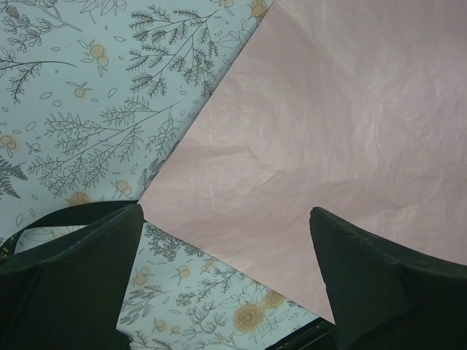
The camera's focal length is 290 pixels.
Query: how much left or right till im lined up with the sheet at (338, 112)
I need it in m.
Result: 0.132 m to the right
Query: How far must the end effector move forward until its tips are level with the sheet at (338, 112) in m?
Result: about 0.197 m
